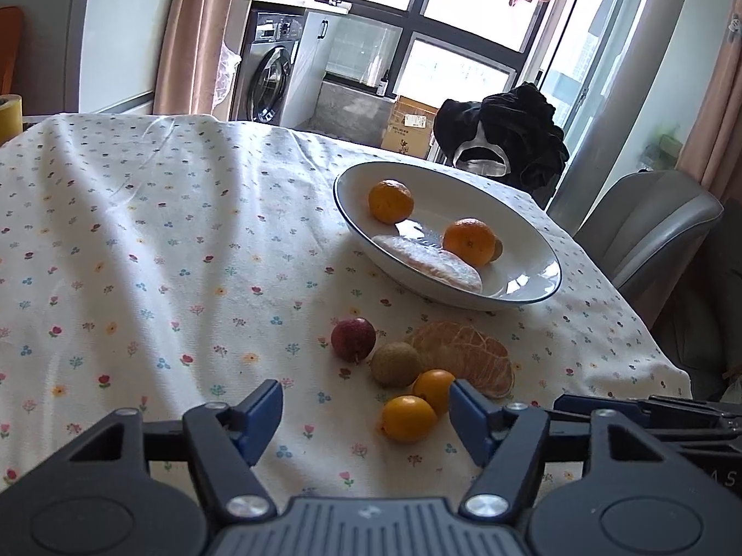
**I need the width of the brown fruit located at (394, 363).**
I'd estimate 1.2 inches.

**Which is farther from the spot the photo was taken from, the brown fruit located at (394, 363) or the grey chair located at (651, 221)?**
The grey chair sits farther back.

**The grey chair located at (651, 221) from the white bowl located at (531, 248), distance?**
Around 36.1 inches, point to point.

